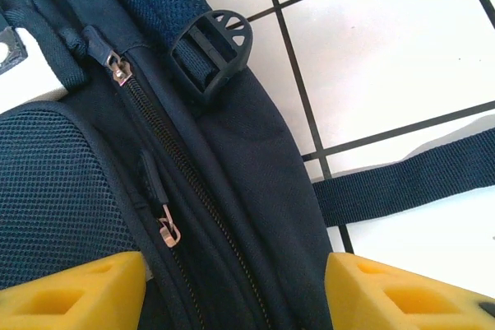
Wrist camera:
left or right of the jaws: the dark strap at pixel (404, 184)
Return JSON.
Answer: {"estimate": "right"}
How far into the scene is the black buckle at pixel (213, 44), counting from the camera in centimeters? A rough figure will do. Return JSON.
Answer: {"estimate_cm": 14}
Is the gripper lined up with the black buckle at pixel (213, 44) to within 3.9 cm? Return JSON.
Answer: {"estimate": false}
Compute the distance along the gripper's forward axis from the finger tips to the dark strap at pixel (404, 184). (Unit: centimeters) A rough figure will do. Return JSON.
Answer: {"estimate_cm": 7}
